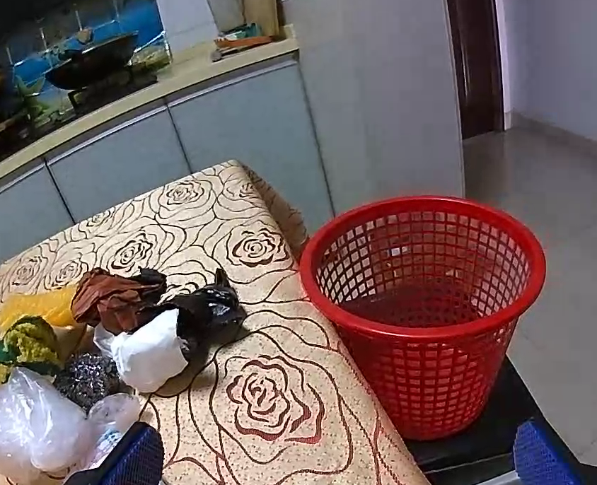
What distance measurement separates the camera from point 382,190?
1.140m

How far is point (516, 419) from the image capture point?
38.7 cm

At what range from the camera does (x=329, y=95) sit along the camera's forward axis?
109.6cm

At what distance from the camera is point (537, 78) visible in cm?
194.6

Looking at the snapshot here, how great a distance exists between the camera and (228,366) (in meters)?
0.293

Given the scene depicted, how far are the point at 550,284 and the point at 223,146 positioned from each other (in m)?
1.061

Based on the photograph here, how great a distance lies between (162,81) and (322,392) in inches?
41.88

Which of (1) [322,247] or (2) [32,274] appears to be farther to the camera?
(2) [32,274]

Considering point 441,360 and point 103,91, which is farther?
point 103,91

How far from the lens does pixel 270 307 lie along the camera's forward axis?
33.7 centimetres

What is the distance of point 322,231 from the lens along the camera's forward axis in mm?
408

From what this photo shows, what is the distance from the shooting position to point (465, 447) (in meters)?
0.378

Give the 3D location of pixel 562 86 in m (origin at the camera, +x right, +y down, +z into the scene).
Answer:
(1.297, -0.845, 1.817)

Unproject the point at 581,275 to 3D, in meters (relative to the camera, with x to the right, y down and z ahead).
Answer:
(0.899, 0.078, 1.181)

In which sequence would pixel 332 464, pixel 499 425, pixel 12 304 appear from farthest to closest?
pixel 499 425, pixel 12 304, pixel 332 464

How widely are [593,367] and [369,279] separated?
2.803 ft

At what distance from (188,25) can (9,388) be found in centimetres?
159.6

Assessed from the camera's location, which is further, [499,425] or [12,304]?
[499,425]

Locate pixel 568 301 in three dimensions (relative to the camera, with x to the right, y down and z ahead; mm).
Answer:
(798, 154, 1108)

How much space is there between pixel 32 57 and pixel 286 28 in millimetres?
970

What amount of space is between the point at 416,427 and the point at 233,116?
1001 millimetres

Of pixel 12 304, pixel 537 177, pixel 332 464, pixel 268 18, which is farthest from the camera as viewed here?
pixel 537 177

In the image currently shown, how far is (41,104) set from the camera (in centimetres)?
139.2
